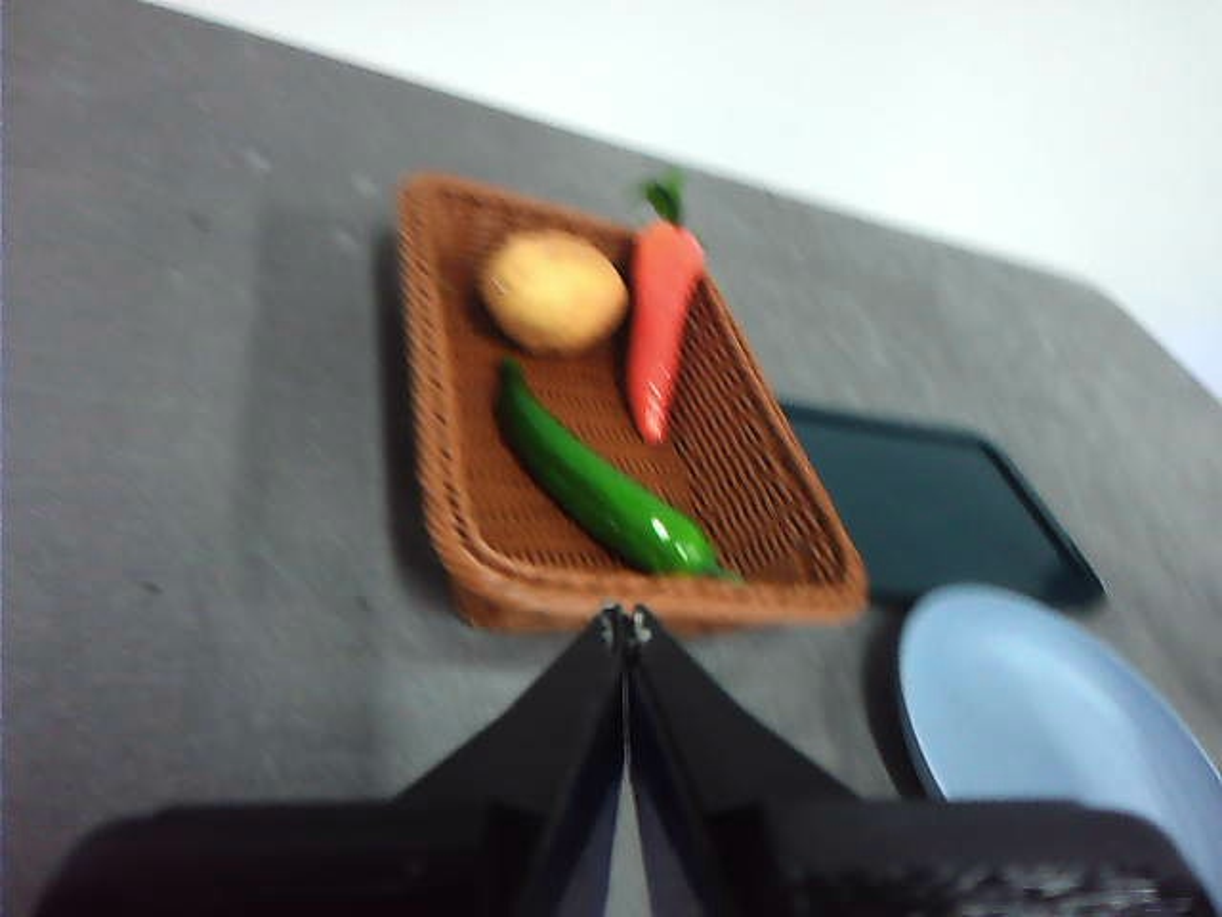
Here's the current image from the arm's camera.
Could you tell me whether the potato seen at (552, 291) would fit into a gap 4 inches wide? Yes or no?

Yes

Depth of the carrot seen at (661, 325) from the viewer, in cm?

48.0 centimetres

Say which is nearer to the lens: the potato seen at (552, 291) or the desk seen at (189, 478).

The desk

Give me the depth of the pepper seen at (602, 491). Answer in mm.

381 millimetres

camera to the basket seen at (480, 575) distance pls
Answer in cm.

28.9 centimetres

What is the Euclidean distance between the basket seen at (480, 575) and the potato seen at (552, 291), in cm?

19.7 centimetres

